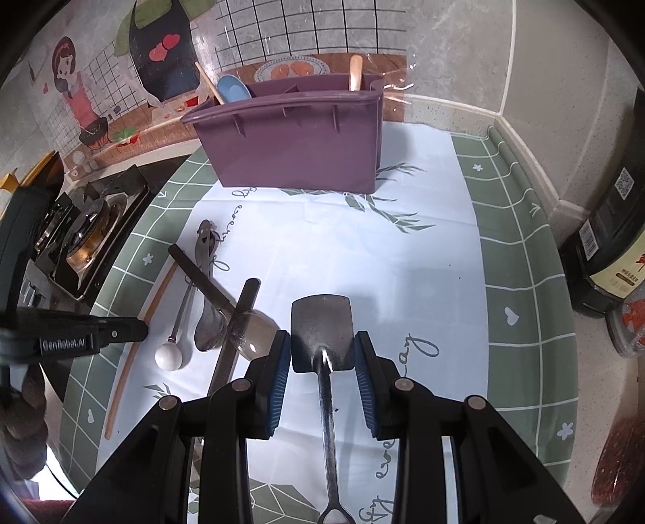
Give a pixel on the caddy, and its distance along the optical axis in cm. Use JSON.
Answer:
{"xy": [294, 140], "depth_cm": 19.5}

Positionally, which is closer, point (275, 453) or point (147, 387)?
point (275, 453)

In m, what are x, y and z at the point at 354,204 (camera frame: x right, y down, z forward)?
(0.031, -0.065, 0.223)

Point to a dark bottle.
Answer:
(608, 249)

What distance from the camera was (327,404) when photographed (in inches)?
4.15

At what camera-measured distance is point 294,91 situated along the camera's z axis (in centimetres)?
21.2

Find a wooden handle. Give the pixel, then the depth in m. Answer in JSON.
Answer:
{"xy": [354, 72], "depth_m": 0.178}

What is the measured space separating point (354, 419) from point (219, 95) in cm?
33.0

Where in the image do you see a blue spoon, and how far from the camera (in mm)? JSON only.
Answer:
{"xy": [234, 87], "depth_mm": 211}

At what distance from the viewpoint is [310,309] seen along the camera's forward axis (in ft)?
0.425

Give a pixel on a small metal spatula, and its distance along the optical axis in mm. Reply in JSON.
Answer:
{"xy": [321, 327], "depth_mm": 125}

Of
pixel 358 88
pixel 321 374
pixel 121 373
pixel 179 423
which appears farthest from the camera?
pixel 358 88

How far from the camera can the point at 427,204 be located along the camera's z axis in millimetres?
214

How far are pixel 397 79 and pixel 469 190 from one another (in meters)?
0.186

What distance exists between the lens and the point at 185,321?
181 mm

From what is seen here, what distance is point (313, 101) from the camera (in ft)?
0.493

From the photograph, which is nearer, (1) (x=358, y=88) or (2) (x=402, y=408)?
(2) (x=402, y=408)

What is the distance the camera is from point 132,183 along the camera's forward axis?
27.3 cm

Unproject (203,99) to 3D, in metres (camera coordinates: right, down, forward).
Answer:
(-0.210, -0.310, 0.322)

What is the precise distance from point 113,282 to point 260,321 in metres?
0.193

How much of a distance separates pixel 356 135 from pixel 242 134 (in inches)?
4.15

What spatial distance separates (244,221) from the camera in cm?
23.0
